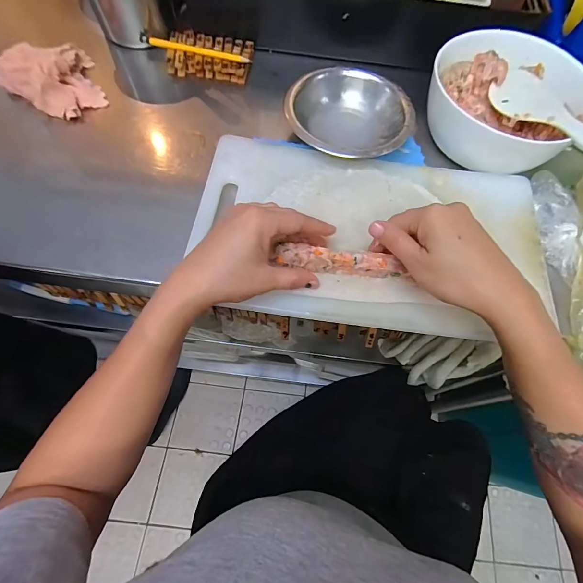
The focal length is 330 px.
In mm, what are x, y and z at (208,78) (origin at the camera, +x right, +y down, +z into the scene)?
(-112, -290, 462)

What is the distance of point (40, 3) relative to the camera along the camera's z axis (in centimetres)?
85.3

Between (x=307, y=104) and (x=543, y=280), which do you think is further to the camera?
(x=307, y=104)

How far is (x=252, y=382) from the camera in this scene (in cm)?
109.2

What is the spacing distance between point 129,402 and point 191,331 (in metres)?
0.351

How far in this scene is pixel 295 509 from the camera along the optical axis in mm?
232

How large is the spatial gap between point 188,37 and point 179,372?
0.876m

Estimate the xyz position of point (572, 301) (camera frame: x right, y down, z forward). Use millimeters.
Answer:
(292, 10, 321)

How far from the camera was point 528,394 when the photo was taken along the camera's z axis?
0.793ft

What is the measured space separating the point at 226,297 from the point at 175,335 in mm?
53

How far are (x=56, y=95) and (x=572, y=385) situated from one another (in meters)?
0.601

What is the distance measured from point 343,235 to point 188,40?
14.60 inches

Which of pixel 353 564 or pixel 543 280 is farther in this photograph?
pixel 543 280

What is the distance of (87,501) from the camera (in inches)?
10.49

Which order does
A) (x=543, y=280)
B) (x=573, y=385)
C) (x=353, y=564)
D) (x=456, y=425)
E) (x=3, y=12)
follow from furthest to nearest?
(x=3, y=12) → (x=456, y=425) → (x=543, y=280) → (x=573, y=385) → (x=353, y=564)

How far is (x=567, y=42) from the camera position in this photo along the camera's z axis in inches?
15.74

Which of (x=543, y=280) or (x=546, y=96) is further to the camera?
(x=546, y=96)

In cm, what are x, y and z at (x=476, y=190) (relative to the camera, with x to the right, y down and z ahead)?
(21.6, -11.7, 37.1)

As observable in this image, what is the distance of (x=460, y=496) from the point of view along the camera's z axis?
50.1cm

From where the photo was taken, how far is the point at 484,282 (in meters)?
0.233

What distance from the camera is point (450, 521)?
19.14 inches

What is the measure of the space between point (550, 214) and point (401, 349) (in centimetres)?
30.2

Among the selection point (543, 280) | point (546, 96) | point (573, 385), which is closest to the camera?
point (573, 385)
